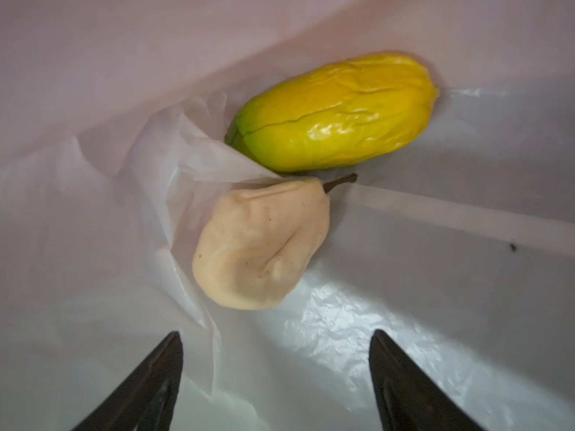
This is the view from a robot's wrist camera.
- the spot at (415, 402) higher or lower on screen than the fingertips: Lower
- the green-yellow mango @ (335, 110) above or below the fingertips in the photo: Above
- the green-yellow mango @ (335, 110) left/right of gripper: Right
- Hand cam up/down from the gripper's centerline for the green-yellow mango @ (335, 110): Up
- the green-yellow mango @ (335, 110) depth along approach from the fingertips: 2.6 inches
